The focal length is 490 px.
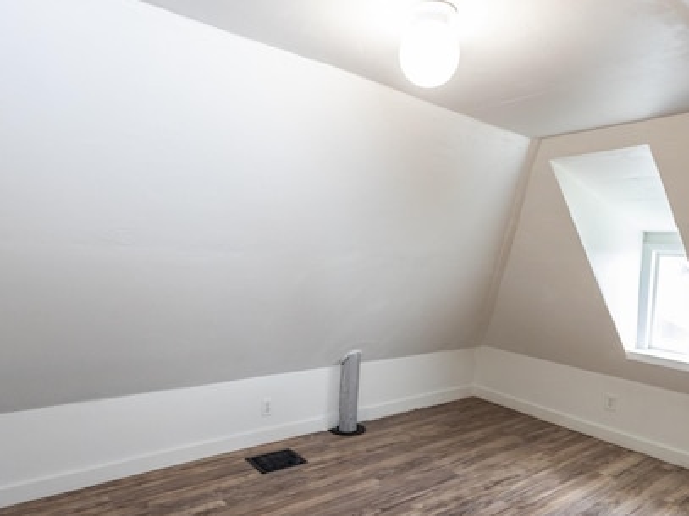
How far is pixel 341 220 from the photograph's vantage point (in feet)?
8.92

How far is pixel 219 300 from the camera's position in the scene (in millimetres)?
2766

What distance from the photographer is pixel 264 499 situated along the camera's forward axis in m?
2.69

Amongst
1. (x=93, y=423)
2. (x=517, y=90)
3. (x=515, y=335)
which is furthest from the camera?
(x=515, y=335)

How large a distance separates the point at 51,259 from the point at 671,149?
292 centimetres

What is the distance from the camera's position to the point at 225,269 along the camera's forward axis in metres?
2.63

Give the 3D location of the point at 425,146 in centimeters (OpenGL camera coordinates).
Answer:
(44, 59, -262)

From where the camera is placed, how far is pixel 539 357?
4128 millimetres

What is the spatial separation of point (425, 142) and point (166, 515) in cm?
233

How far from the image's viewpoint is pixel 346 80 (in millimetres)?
2186

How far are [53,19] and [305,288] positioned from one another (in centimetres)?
177

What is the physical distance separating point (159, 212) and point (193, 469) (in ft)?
5.54

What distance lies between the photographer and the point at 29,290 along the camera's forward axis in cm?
225

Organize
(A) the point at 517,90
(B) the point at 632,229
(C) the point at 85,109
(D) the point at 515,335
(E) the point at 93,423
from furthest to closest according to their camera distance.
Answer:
1. (D) the point at 515,335
2. (B) the point at 632,229
3. (E) the point at 93,423
4. (A) the point at 517,90
5. (C) the point at 85,109

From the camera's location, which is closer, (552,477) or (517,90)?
(517,90)

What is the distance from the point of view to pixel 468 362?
4641mm

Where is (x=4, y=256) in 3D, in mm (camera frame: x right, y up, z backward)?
(-1326, 0, -2091)

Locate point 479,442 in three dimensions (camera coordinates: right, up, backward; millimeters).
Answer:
(1027, -1389, -3555)

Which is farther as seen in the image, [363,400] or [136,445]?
[363,400]

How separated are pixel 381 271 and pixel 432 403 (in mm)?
1800

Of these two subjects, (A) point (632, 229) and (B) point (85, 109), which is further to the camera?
(A) point (632, 229)

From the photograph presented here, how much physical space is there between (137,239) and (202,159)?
1.56 feet

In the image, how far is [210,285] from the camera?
2660 millimetres
